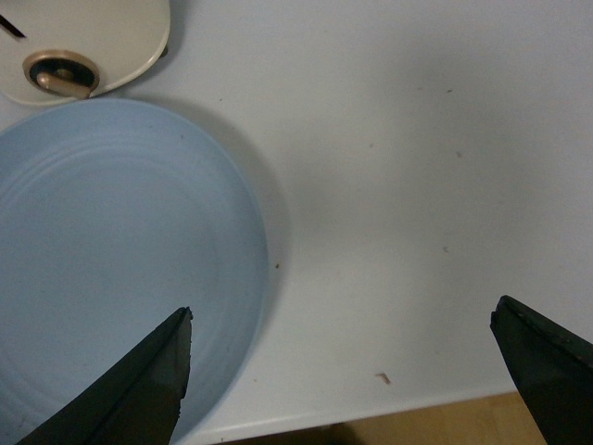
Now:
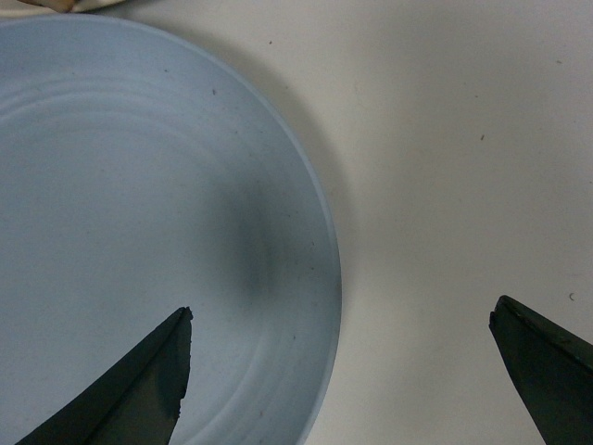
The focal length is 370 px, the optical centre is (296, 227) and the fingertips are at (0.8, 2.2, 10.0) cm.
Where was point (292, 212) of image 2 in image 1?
[239, 209]
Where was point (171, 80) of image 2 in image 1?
[154, 132]
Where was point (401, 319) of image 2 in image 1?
[324, 277]
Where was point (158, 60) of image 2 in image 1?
[145, 121]
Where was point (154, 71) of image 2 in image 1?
[142, 128]
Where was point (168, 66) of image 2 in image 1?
[151, 124]
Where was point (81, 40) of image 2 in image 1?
[93, 114]
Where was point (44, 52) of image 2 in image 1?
[70, 125]
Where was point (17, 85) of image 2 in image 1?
[54, 148]
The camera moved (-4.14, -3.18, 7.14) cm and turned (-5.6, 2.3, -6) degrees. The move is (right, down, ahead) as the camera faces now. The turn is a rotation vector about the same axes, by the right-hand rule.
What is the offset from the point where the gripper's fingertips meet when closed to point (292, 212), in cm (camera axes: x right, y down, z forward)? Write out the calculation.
Match in image 1: (239, 209)
Lens distortion: small
With the camera's turn undone = (239, 209) rotated by (5.6, -2.3, 6) degrees = (227, 165)
Shift in x = 227 - 292 = -65 px
Pixels from centre = 227 - 296 = -69 px
Depth = (focal length * move right - pixels from centre * move ahead) / shift = (370 * (-4.14) - (-69) * 7.14) / (-65) = (-1531.8 - (-492.66)) / (-65) = -1039.14 / (-65) = 16.0 cm
Right of the camera = (x - centre x) * depth / focal length = (292 - 296) * 16.0 / 370 = -0.2 cm
Down from the camera = (y - centre y) * depth / focal length = (212 - 227) * 16.0 / 370 = -0.6 cm
Offset = (right, down, depth) - fingertips = (-0.2, -0.6, 16.0) - (0.8, 2.2, 10.0) = (-1.0, -2.8, 6.0) cm
Between the fingers? no
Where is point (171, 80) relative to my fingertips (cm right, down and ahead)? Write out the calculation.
Match in image 1: (154, 132)
Lens distortion: small
With the camera's turn undone = (154, 132) rotated by (5.6, -2.3, 6) degrees = (145, 74)
Shift in x = 145 - 171 = -26 px
Pixels from centre = 145 - 296 = -151 px
Depth = (focal length * move right - pixels from centre * move ahead) / shift = (370 * (-4.14) - (-151) * 7.14) / (-26) = (-1531.8 - (-1078.14)) / (-26) = -453.66 / (-26) = 17.4 cm
Right of the camera = (x - centre x) * depth / focal length = (171 - 296) * 17.4 / 370 = -5.9 cm
Down from the camera = (y - centre y) * depth / focal length = (80 - 227) * 17.4 / 370 = -6.9 cm
Offset = (right, down, depth) - fingertips = (-5.9, -6.9, 17.4) - (0.8, 2.2, 10.0) = (-6.7, -9.1, 7.4) cm
Between the fingers? no
